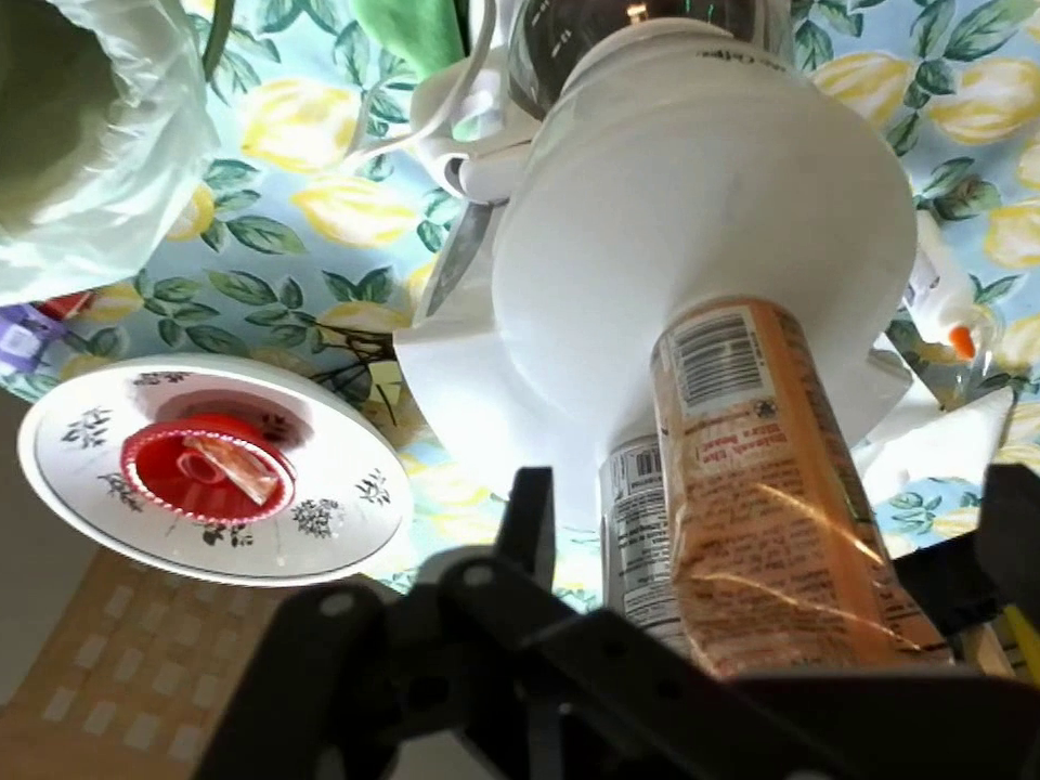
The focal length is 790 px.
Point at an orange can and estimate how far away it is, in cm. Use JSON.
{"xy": [746, 489], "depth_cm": 22.4}
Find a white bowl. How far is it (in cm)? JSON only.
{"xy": [65, 489], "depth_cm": 72.3}
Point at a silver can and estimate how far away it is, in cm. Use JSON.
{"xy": [634, 520], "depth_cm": 31.0}
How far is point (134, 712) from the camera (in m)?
1.015
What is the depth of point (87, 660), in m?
0.990
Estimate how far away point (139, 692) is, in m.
1.027
